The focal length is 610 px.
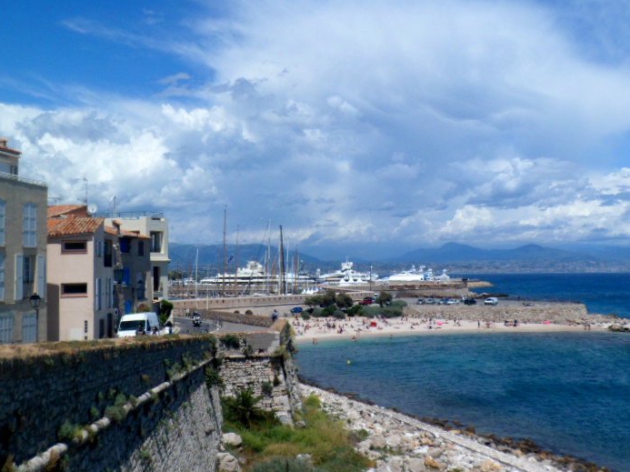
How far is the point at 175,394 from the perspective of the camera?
16.8 m

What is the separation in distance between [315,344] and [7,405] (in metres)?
63.9

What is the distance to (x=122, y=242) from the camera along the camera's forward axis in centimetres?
3545

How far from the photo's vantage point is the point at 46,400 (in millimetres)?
8825

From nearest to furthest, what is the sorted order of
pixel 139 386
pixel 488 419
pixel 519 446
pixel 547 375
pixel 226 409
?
pixel 139 386
pixel 226 409
pixel 519 446
pixel 488 419
pixel 547 375

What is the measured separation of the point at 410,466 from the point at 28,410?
20391 millimetres

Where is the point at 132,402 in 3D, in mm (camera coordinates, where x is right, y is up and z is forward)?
(-3659, -3329, 12325)

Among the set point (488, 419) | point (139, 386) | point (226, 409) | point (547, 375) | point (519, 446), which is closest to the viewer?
point (139, 386)

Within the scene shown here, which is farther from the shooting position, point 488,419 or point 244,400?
point 488,419

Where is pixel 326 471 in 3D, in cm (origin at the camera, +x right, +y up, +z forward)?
(40, -789, 2069)

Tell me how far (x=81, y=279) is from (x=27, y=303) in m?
5.46

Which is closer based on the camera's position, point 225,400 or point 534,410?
point 225,400

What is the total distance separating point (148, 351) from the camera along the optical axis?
48.3 feet

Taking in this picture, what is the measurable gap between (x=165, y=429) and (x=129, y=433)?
2.93m

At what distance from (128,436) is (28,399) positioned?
4170 mm

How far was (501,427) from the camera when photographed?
35.0 metres

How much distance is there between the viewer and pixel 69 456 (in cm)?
912

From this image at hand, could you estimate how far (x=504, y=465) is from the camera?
26108 millimetres

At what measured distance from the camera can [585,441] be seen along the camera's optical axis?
32.3 meters

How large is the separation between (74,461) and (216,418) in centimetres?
1398

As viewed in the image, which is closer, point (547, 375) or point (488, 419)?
point (488, 419)

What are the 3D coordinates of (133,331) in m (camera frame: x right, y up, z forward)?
(-8.19, -4.29, 27.61)

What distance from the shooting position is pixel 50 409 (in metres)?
8.92
